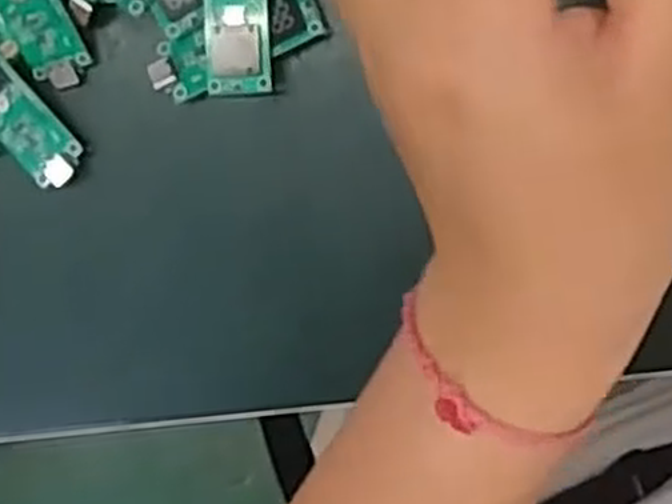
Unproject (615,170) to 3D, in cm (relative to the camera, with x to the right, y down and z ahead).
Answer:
(5.1, -1.5, 18.2)

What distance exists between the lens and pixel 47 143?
0.999ft

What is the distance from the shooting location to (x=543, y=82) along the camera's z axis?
0.551 ft

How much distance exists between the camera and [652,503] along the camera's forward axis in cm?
33.1

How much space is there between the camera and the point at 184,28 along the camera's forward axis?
291mm

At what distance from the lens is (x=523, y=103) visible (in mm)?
170

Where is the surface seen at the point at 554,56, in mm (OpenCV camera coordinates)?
(37, -33, 167)

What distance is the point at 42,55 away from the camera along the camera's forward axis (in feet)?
0.98

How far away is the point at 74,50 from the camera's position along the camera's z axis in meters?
0.30

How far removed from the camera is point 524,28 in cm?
16.4

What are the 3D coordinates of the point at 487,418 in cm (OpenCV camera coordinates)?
(3.3, 3.4, 21.8)

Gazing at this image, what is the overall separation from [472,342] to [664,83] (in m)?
0.07

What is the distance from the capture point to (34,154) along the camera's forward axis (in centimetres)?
30.6
